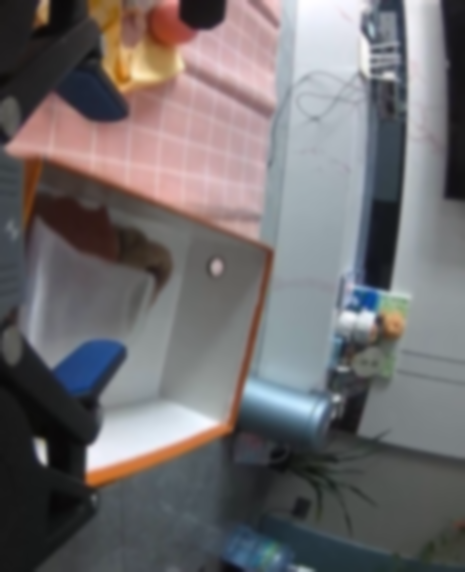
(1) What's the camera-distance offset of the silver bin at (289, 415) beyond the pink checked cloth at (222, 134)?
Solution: 1.00 m
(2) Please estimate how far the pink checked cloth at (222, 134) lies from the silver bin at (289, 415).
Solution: 1.25 m
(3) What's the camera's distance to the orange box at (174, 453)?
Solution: 0.33 m
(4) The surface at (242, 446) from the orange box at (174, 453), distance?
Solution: 1.48 m
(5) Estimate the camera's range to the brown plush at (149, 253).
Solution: 0.34 m
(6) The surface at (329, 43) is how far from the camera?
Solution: 1.41 m
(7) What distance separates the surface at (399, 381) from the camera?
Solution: 1.70 m
